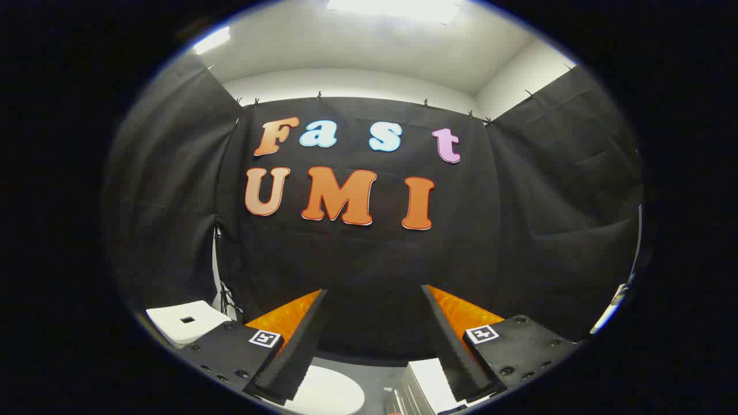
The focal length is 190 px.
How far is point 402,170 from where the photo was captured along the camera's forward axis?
1.048 metres

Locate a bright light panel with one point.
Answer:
(398, 7)

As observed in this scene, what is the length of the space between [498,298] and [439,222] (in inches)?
29.44

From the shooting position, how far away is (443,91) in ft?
6.180

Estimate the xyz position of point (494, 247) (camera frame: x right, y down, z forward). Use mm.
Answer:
(760, 235, 1006)

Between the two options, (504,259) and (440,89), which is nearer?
(504,259)

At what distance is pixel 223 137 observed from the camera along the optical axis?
955 millimetres

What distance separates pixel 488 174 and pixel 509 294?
0.949 m

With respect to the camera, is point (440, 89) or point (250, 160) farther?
point (440, 89)

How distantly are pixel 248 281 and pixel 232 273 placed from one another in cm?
16.9

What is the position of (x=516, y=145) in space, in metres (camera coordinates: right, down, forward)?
(1.073, -0.602, 1.030)

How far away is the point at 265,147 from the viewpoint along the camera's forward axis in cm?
104.7

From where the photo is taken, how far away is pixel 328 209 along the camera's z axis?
0.987 meters

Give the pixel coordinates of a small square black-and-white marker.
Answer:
(264, 338)

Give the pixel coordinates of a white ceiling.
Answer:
(357, 46)

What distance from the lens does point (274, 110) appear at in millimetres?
1100

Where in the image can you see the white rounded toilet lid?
[331, 392]

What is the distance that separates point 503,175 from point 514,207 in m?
0.279

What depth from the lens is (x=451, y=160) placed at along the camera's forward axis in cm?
110.4

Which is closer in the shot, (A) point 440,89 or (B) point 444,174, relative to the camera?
(B) point 444,174

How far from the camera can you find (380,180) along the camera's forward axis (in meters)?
1.023
